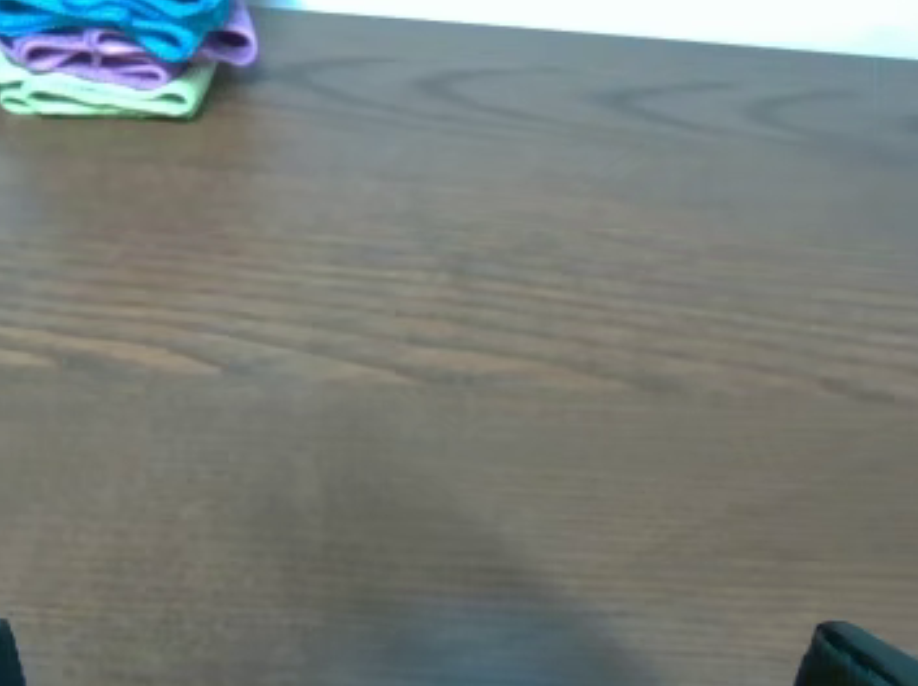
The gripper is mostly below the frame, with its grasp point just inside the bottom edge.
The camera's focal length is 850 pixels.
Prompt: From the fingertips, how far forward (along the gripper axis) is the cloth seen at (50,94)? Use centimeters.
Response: 38.4 centimeters along the approach axis.

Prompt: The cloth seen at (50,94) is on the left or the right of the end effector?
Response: Easy: left.

